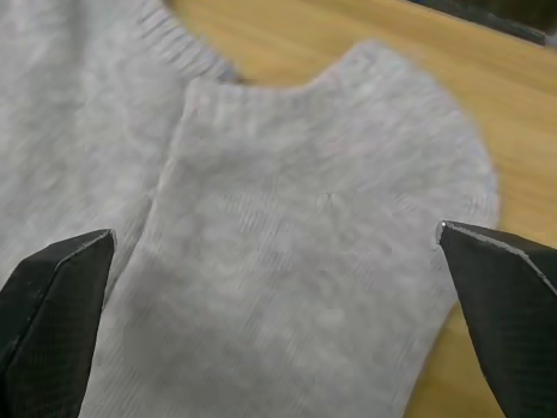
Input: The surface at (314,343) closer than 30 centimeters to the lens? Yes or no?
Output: yes
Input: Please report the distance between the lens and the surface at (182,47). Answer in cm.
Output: 14.4 centimeters.
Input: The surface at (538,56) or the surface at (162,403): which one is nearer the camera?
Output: The surface at (162,403) is closer.
